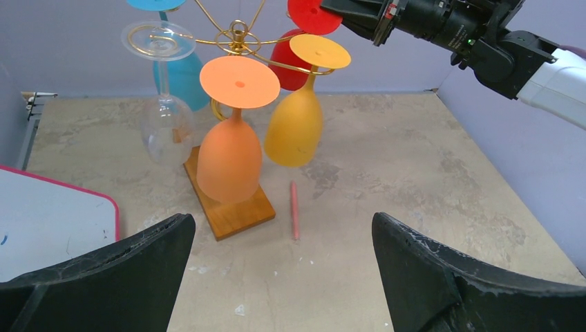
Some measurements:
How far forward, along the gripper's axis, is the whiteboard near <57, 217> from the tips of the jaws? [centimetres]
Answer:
Still 14.3 cm.
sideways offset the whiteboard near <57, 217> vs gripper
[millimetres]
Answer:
About 324 mm left, I think.
